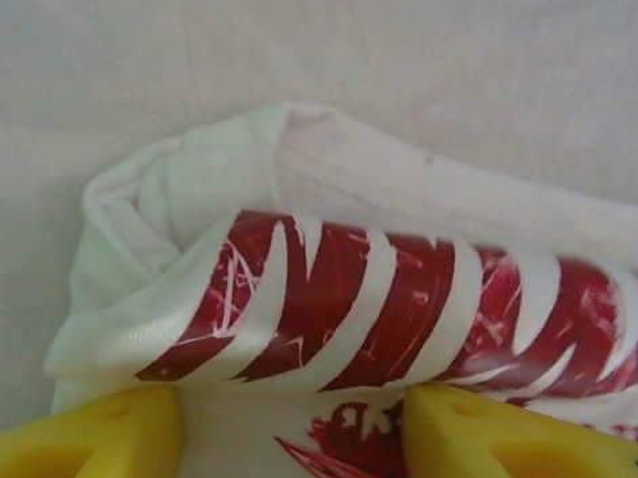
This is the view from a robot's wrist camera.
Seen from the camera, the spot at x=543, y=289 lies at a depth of 9.5 centimeters.
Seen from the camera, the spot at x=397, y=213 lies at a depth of 12.0 centimeters.
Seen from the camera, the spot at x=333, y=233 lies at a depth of 8.7 centimeters.
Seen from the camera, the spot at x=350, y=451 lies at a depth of 10.3 centimeters.
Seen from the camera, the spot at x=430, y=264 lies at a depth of 8.9 centimeters.
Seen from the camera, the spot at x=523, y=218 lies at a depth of 13.5 centimeters.
